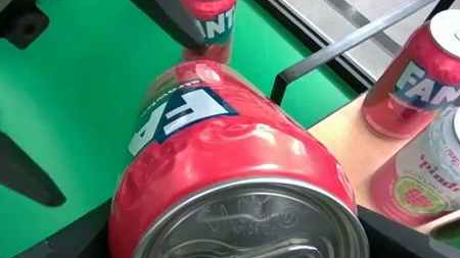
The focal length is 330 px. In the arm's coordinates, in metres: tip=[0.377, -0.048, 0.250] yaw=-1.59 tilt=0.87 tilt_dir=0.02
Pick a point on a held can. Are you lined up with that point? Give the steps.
Held can: pixel (225, 216)
Going straight down, the gripper lands at: (235, 213)
Error right in the picture ≈ -0.005 m
Error up in the picture ≈ -0.016 m
Picture right, in the arm's axes = (cos(yaw), sin(yaw)) = (cos(-1.59), sin(-1.59)) = (-0.019, -1.000)
Picture up, in the arm's axes = (-sin(yaw), cos(yaw)) = (1.000, -0.019)
Move = error right × picture right + error up × picture up = -0.005 × (-0.019, -1.000) + (-0.016) × (1.000, -0.019) = (-0.016, 0.005) m
Target = tip + move = (0.377, -0.048) + (-0.016, 0.005) = (0.361, -0.043) m
Length of the move = √((-0.016)² + 0.005²) = 0.017 m
Lined up (within 0.02 m)? 0.017 < 0.02, so yes
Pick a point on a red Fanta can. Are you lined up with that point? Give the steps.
Red Fanta can: pixel (430, 73)
Going straight down, the gripper lands at: (235, 213)
Error right in the picture ≈ 0.169 m
Error up in the picture ≈ 0.151 m
Picture right, in the arm's axes = (cos(yaw), sin(yaw)) = (cos(-1.59), sin(-1.59)) = (-0.019, -1.000)
Picture up, in the arm's axes = (-sin(yaw), cos(yaw)) = (1.000, -0.019)
Move = error right × picture right + error up × picture up = 0.169 × (-0.019, -1.000) + 0.151 × (1.000, -0.019) = (0.148, -0.172) m
Target = tip + move = (0.377, -0.048) + (0.148, -0.172) = (0.525, -0.220) m
Length of the move = √(0.148² + (-0.172)²) = 0.227 m
Lined up (within 0.02 m)? 0.227 ≥ 0.02, so no
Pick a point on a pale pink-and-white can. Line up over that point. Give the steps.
Pale pink-and-white can: pixel (450, 175)
Going straight down, the gripper lands at: (235, 213)
Error right in the picture ≈ 0.154 m
Error up in the picture ≈ 0.061 m
Picture right, in the arm's axes = (cos(yaw), sin(yaw)) = (cos(-1.59), sin(-1.59)) = (-0.019, -1.000)
Picture up, in the arm's axes = (-sin(yaw), cos(yaw)) = (1.000, -0.019)
Move = error right × picture right + error up × picture up = 0.154 × (-0.019, -1.000) + 0.061 × (1.000, -0.019) = (0.058, -0.155) m
Target = tip + move = (0.377, -0.048) + (0.058, -0.155) = (0.435, -0.203) m
Length of the move = √(0.058² + (-0.155)²) = 0.165 m
Lined up to begin with (within 0.02 m)? 0.165 ≥ 0.02, so no
